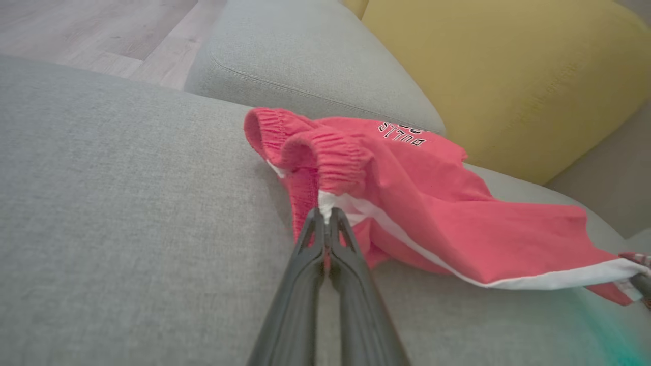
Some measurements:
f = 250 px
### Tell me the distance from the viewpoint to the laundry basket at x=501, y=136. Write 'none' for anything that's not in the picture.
none

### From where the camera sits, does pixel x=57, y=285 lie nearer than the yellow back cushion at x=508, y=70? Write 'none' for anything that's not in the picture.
Yes

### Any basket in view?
No

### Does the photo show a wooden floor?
Yes

